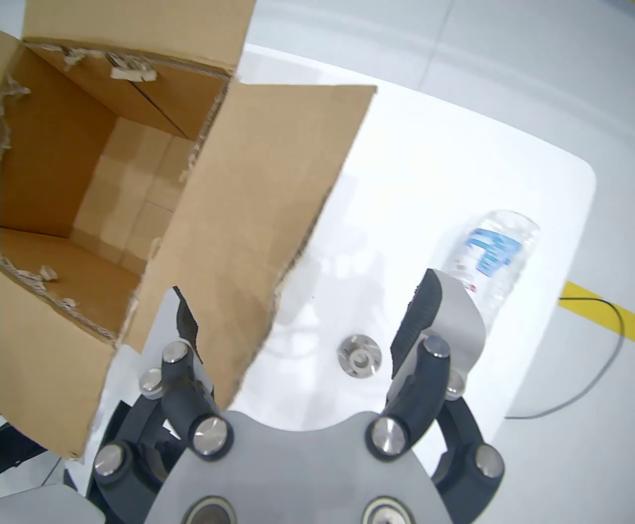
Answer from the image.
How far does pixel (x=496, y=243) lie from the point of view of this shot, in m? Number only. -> 0.254
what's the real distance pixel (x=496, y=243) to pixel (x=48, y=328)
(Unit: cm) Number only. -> 43.6
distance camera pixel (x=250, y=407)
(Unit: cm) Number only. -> 33.4
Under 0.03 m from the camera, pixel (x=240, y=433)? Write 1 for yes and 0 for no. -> 0
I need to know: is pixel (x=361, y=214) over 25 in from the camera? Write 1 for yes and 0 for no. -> 0
